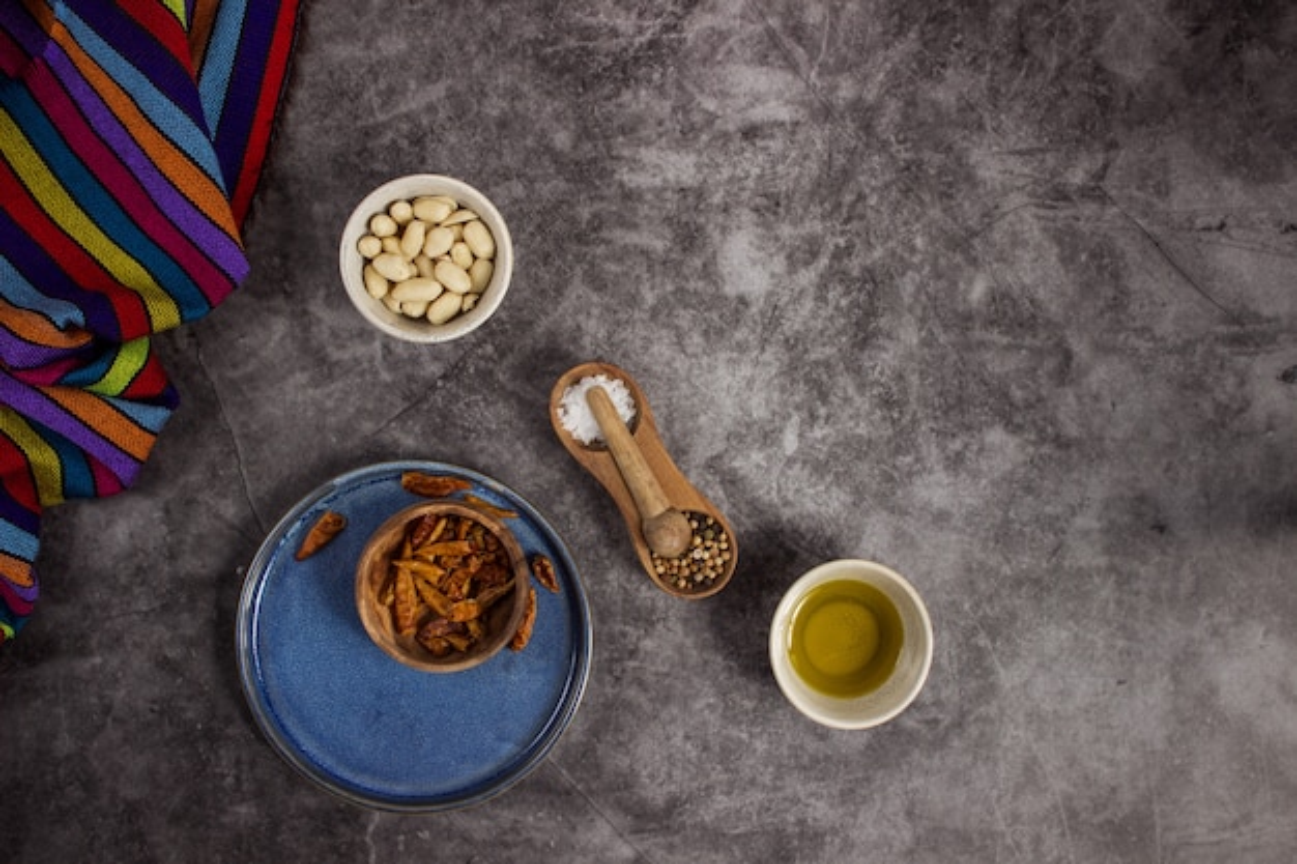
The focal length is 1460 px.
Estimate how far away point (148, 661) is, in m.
0.754
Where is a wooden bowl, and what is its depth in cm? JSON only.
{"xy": [382, 574], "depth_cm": 69.7}
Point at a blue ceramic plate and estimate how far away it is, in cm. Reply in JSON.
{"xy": [392, 699], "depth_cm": 73.3}
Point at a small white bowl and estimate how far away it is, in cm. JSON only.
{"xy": [411, 193], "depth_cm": 70.9}
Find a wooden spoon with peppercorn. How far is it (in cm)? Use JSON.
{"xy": [643, 483], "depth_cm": 70.9}
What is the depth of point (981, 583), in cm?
75.9
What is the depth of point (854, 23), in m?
0.752
